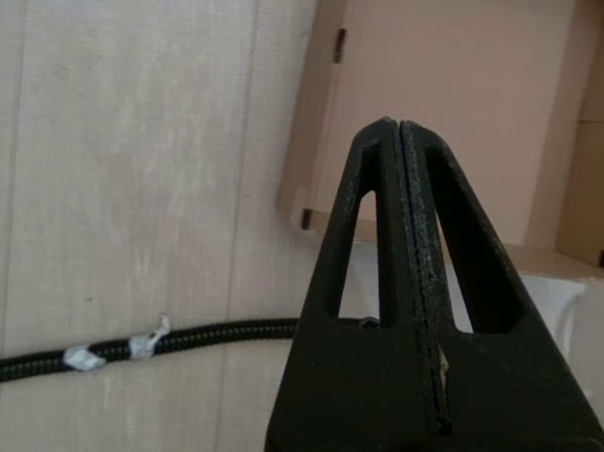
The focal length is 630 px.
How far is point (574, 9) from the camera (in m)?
0.696
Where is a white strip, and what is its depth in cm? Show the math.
Location: (139, 341)
Opposite edges: (130, 355), (169, 325)
Apparent span = sqrt((169 - 130)**2 + (355 - 325)**2) = 49 px
Physical span ~ 4.5 cm
Depth = focal length * physical span / apparent span = 630 * 4.5 / 49 = 57.9 cm
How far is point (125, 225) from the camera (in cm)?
59.5
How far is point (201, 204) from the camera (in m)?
0.613
